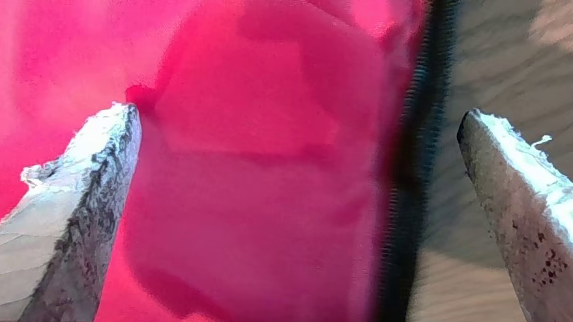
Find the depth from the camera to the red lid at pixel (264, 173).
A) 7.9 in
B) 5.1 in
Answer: A) 7.9 in
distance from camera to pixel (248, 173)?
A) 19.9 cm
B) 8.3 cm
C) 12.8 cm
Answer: A) 19.9 cm
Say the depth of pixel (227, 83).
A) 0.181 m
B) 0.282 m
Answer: A) 0.181 m
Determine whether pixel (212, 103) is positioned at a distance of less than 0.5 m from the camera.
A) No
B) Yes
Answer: B) Yes
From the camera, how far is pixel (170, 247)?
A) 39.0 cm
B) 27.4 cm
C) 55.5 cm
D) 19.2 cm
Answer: D) 19.2 cm
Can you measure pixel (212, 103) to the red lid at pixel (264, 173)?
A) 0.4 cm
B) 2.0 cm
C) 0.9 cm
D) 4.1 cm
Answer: D) 4.1 cm
